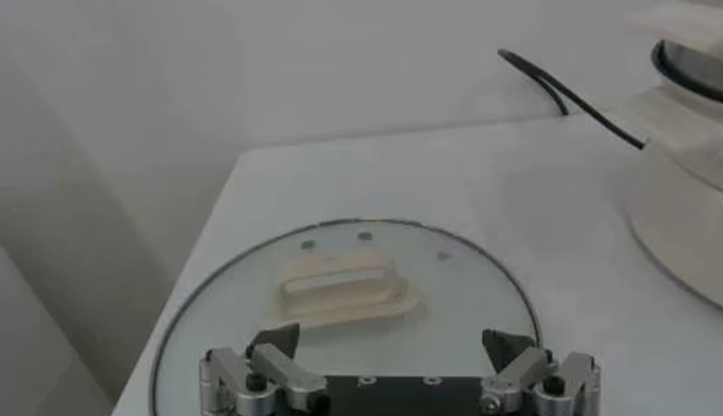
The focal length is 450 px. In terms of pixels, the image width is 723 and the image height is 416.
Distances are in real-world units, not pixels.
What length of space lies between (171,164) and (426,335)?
0.49m

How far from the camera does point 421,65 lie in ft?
1.93

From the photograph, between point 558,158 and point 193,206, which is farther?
point 193,206

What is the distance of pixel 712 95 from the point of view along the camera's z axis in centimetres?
27.6

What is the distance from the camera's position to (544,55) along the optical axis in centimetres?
58.6

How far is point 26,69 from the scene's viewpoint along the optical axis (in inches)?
23.11

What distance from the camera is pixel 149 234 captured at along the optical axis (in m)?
0.73

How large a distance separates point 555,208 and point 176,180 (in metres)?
0.52

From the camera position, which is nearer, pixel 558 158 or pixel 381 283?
pixel 381 283

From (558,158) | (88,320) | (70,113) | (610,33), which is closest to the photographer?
(558,158)

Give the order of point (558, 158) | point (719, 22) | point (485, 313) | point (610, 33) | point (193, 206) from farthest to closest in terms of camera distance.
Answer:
1. point (193, 206)
2. point (610, 33)
3. point (558, 158)
4. point (485, 313)
5. point (719, 22)

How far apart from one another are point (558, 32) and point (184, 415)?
1.904 ft

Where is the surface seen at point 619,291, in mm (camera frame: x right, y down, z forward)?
(201, 65, 344)

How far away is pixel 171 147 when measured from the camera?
2.124 feet

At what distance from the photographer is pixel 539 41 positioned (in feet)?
1.89

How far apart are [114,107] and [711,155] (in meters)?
0.65

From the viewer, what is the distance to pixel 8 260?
1.906 ft

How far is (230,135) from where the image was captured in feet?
2.10

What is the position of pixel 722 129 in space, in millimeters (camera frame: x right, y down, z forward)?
(217, -47, 268)

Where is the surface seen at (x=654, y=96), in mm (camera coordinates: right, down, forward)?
(209, -79, 320)

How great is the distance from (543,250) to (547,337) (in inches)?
3.93

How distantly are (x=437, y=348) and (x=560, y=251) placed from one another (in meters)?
0.15

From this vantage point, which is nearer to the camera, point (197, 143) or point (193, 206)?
point (197, 143)
